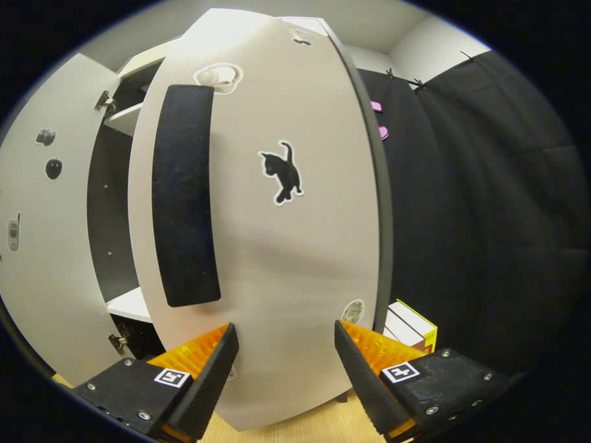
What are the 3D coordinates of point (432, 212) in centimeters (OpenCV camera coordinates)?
(54.8, -4.6, 68.5)

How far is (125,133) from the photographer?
0.322 meters

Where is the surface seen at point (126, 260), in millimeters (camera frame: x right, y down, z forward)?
(-377, 97, 337)

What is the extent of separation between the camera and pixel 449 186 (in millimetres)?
683

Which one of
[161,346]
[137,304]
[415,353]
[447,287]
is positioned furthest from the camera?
[447,287]

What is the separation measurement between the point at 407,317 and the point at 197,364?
441 millimetres

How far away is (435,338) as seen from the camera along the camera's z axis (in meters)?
0.279

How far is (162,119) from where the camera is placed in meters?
0.092

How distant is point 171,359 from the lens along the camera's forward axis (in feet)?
0.228

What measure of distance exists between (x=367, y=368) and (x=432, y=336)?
36.6 centimetres

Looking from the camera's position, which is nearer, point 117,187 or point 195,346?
point 195,346

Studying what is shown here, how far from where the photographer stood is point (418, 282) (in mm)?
677

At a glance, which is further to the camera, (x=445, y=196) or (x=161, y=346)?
(x=445, y=196)

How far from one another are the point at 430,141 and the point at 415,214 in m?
0.391

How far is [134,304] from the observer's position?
0.269 metres

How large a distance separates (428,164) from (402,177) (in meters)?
0.161

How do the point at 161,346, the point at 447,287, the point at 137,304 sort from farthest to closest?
the point at 447,287
the point at 161,346
the point at 137,304

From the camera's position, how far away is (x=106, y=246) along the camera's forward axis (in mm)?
276

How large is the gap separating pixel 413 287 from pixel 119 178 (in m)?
1.017

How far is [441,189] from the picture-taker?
26.97 inches

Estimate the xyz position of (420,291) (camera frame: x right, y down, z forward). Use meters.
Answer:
(0.516, 0.314, 0.674)

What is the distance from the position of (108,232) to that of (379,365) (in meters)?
0.479
